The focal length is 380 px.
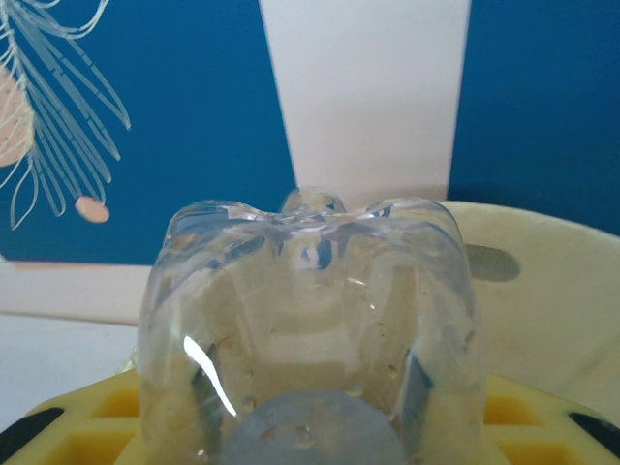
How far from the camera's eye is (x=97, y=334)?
0.547 m

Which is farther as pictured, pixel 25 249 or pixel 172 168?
pixel 25 249

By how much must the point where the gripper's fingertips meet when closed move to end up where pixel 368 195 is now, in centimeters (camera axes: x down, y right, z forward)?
(-6.5, 5.0, 22.8)

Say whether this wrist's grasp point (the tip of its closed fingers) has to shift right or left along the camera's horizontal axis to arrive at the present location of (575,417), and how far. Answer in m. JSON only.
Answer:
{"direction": "right", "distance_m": 0.042}

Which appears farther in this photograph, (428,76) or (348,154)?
(348,154)

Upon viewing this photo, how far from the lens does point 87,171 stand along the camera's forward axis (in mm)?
359

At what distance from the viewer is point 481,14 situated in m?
0.217

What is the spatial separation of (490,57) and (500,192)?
10.8 cm

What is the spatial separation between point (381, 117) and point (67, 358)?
529 mm

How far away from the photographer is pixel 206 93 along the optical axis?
0.282 metres

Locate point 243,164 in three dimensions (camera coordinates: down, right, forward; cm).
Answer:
(-5.8, -5.5, 32.2)

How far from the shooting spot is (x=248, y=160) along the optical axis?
1.044 ft

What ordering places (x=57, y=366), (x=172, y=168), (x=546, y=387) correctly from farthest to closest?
(x=57, y=366)
(x=172, y=168)
(x=546, y=387)

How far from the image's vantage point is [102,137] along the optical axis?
32.7cm

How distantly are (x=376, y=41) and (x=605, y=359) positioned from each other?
22.1cm

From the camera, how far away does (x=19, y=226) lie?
43.9 centimetres

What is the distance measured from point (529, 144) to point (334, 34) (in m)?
0.156

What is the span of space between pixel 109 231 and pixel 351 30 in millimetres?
329

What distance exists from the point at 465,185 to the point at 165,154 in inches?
9.91

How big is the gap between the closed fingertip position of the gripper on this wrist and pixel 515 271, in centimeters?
15.9

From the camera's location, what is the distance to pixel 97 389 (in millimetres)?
69

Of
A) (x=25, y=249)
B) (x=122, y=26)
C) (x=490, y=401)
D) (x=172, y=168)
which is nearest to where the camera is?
(x=490, y=401)

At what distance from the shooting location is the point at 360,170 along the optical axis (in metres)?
0.307

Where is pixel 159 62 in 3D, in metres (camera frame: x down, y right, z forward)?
(-0.122, -0.107, 0.271)

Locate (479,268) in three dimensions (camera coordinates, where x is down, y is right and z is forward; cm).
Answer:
(2.1, 9.9, 21.9)

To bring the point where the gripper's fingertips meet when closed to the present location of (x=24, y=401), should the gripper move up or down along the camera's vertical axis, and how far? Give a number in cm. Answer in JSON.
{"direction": "down", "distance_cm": 18.4}
